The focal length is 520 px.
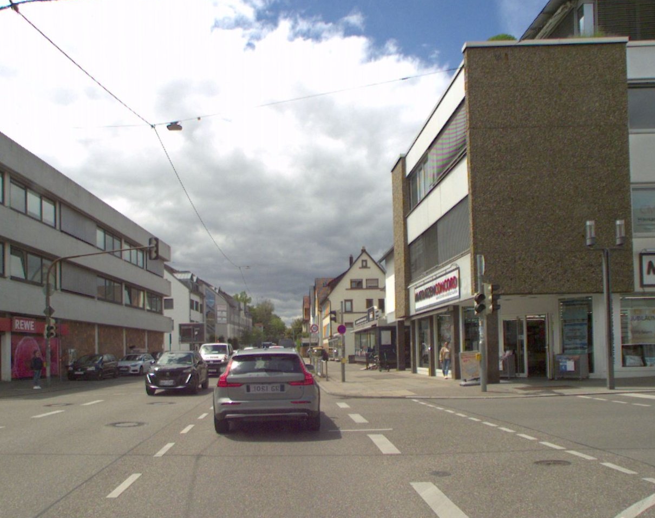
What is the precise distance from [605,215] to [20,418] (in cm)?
1789

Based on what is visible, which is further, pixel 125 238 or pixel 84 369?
pixel 125 238

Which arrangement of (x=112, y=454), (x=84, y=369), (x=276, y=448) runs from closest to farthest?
(x=112, y=454) < (x=276, y=448) < (x=84, y=369)

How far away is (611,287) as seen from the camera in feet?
58.3

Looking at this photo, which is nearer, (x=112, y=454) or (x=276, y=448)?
(x=112, y=454)

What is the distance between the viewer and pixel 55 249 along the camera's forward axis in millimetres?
29573

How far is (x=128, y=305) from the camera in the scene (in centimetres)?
4186

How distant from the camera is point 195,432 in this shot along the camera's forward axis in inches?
340

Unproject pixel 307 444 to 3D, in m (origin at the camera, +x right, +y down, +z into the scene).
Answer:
(-0.33, 2.77, 7.65)

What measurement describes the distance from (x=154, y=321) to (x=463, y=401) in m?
38.5

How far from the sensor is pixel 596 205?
18.2m

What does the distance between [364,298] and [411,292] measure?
4065 centimetres

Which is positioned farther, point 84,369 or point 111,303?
point 111,303

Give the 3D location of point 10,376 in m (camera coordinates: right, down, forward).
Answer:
(-16.44, 5.87, 24.81)

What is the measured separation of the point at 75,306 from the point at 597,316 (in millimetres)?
27995

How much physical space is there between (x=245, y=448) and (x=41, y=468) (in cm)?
273

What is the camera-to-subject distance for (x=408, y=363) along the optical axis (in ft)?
111

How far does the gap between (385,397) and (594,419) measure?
20.6 ft

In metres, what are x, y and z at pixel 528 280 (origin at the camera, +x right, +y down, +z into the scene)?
(6.22, 0.78, 17.54)

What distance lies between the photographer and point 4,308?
2407 centimetres

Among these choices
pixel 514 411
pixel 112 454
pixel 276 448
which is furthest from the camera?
pixel 514 411

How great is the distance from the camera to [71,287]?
32.0 metres

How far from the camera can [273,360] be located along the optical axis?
32.4 feet
